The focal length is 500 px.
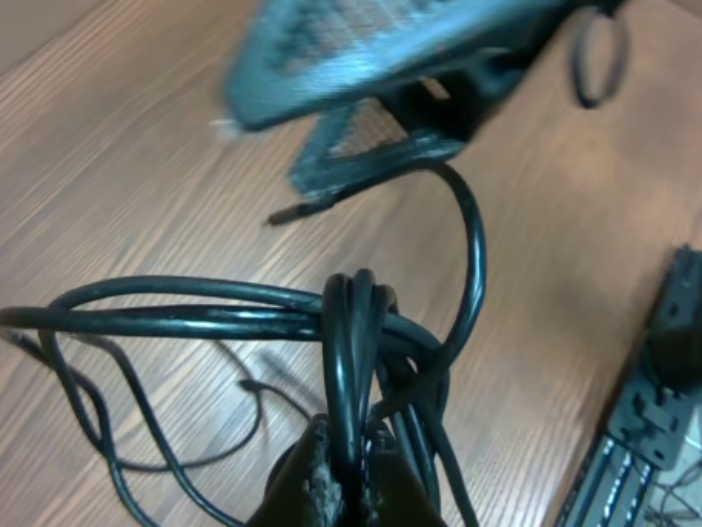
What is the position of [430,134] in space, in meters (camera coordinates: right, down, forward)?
(0.036, -0.057, 0.222)

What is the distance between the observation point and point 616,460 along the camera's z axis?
0.457 meters

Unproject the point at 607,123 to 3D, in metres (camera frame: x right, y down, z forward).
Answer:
(0.331, -0.180, 0.635)

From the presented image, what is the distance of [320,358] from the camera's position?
1.580ft

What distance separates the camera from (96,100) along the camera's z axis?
0.568m

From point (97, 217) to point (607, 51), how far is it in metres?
0.688

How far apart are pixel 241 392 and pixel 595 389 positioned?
0.350m

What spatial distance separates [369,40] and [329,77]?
13 millimetres

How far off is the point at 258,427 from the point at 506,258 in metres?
0.310

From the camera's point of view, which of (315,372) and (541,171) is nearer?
(315,372)

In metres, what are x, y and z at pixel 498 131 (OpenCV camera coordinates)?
(0.182, -0.162, 0.611)

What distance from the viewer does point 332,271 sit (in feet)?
1.700

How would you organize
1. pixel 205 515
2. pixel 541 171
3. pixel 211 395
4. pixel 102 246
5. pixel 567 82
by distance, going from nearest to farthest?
pixel 205 515 → pixel 211 395 → pixel 102 246 → pixel 541 171 → pixel 567 82

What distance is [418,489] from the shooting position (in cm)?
6.5

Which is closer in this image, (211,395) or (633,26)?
(211,395)

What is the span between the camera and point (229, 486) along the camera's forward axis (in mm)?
432

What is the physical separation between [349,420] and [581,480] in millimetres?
462

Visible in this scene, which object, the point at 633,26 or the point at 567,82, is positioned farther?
the point at 633,26

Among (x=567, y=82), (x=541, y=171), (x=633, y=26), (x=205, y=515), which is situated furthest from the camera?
(x=633, y=26)

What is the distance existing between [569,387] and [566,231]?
17.9 centimetres

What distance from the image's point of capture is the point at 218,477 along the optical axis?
1.422 feet

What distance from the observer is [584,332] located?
20.51 inches

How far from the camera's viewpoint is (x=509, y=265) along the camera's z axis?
0.542 metres
